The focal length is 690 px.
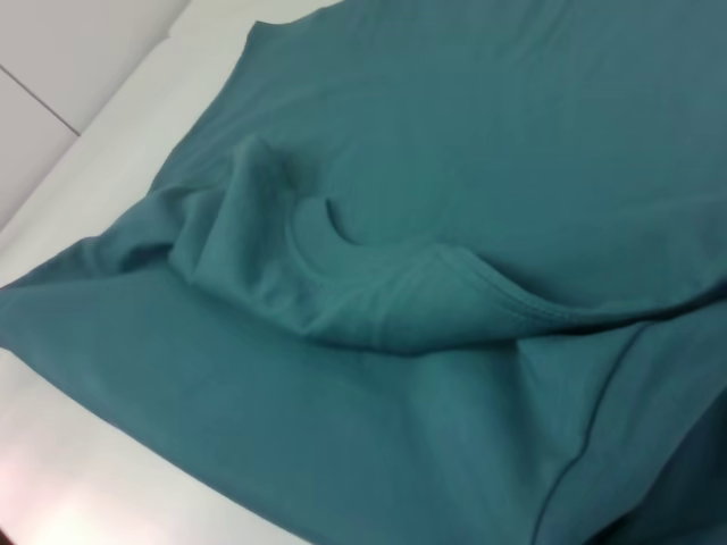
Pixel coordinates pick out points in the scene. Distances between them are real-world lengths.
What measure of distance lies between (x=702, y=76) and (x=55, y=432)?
434 millimetres

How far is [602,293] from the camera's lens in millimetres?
269

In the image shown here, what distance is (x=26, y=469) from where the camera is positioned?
0.460 m

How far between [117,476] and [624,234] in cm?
30.0

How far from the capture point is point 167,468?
1.227ft

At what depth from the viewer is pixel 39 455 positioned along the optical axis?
46.1cm

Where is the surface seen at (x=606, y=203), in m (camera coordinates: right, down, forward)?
(0.101, -0.031, 0.298)

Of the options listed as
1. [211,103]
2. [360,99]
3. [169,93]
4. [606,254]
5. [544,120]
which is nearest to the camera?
[606,254]

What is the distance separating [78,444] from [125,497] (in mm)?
79

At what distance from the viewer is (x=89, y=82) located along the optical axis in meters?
0.941

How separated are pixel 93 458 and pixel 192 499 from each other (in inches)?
4.24

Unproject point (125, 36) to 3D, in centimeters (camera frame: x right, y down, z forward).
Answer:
(-34.0, -33.3, 96.9)

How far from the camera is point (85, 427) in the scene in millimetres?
443

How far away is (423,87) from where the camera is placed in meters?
0.447

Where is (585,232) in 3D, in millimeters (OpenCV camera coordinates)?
(92, -19, 294)

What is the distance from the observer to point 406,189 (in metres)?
0.392

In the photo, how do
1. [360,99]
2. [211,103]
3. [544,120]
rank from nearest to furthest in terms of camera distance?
1. [544,120]
2. [360,99]
3. [211,103]

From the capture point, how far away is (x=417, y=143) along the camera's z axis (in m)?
0.412

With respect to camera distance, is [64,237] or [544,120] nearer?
[544,120]

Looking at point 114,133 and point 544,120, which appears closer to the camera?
point 544,120

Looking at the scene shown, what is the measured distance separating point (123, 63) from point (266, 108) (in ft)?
1.614

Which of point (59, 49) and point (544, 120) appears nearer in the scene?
point (544, 120)

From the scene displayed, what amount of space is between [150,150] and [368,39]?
29.1 centimetres
